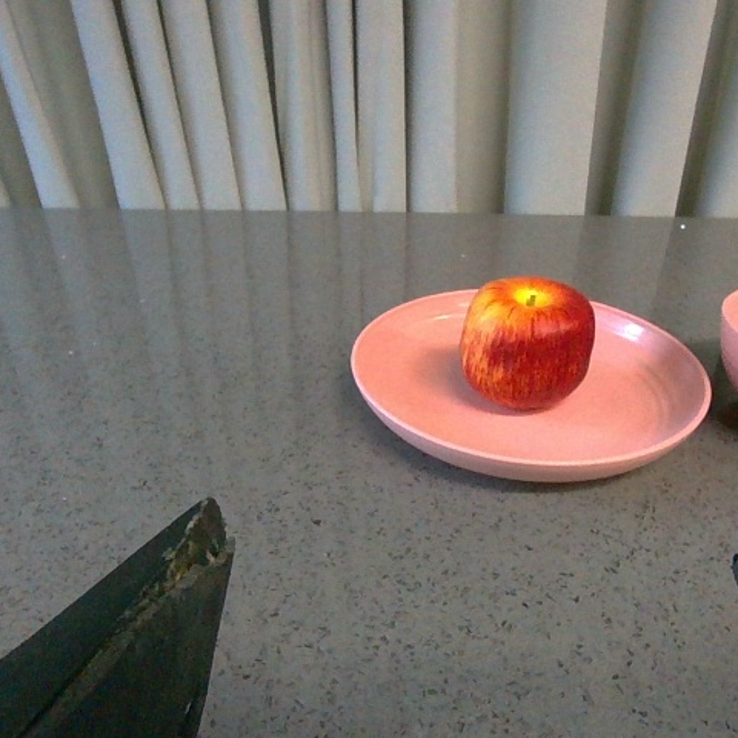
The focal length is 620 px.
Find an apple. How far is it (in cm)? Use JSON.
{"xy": [528, 331], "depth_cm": 30.0}
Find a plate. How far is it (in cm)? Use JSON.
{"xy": [640, 400], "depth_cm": 34.5}
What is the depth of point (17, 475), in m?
0.292
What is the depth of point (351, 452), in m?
0.310
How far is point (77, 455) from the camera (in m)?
0.306
